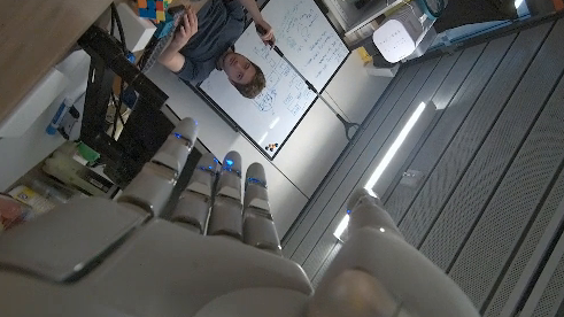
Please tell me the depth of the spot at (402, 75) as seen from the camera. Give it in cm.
267.3 centimeters.

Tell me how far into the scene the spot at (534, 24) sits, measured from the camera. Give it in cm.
184.8 centimeters.

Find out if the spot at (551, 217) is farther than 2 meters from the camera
No.

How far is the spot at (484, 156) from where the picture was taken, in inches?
59.9 inches.

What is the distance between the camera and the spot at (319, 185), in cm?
255.3 centimeters.

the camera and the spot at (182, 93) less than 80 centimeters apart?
No.

